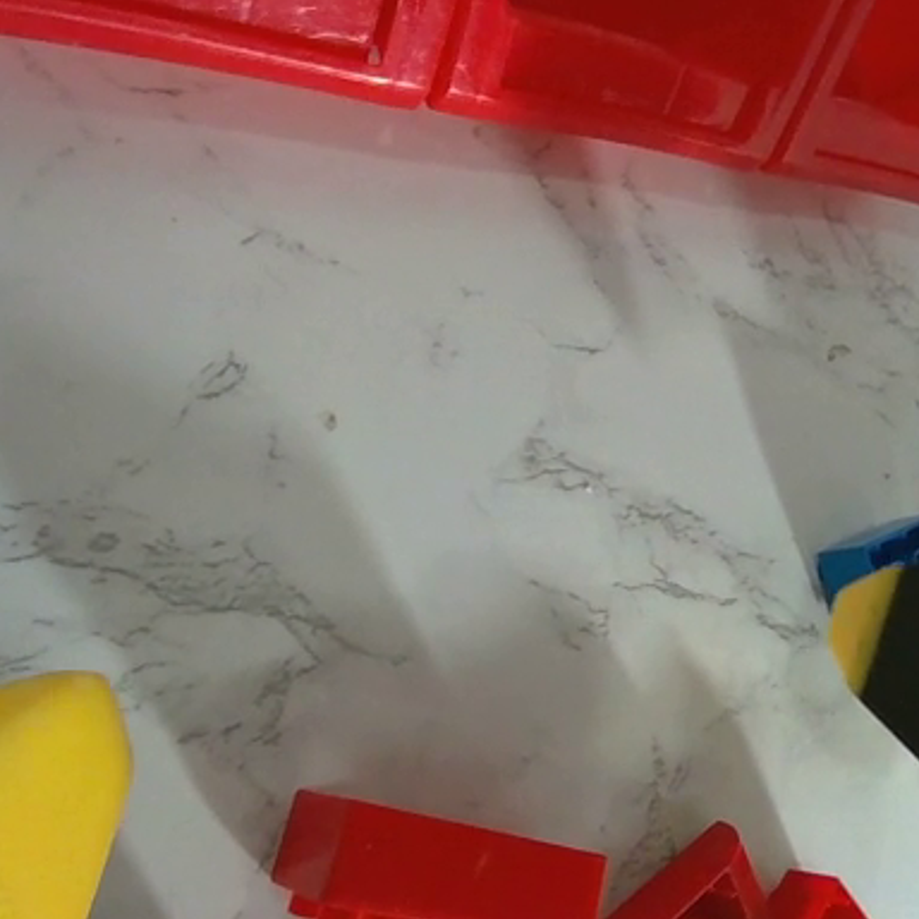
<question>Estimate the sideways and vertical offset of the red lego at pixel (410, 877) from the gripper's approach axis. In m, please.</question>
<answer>0.036m left and 0.092m down</answer>
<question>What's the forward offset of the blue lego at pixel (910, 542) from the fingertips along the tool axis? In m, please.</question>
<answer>roughly 0.193m</answer>
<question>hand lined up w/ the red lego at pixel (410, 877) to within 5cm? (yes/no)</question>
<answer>no</answer>
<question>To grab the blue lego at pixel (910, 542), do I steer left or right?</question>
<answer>right</answer>
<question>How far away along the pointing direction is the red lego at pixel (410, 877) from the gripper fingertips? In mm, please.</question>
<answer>roughly 47mm</answer>
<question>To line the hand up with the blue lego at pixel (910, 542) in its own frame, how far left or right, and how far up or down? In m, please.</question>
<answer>0.106m right and 0.115m down</answer>
